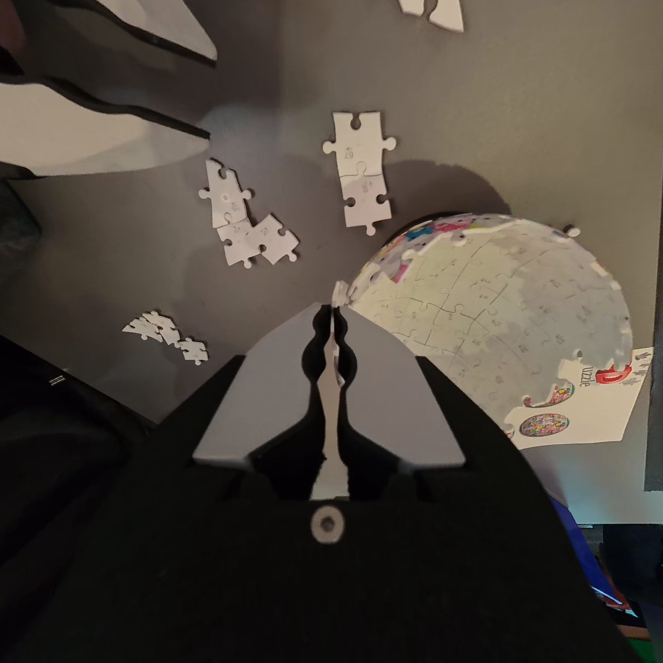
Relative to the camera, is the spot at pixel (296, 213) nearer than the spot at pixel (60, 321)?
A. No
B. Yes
B.

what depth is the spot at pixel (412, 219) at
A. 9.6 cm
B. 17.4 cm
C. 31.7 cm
B.

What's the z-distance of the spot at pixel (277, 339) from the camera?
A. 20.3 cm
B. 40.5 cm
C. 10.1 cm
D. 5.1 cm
C.

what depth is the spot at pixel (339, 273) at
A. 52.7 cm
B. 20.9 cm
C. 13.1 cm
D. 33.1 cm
B.

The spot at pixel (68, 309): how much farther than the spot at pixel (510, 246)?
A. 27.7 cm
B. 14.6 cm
B.

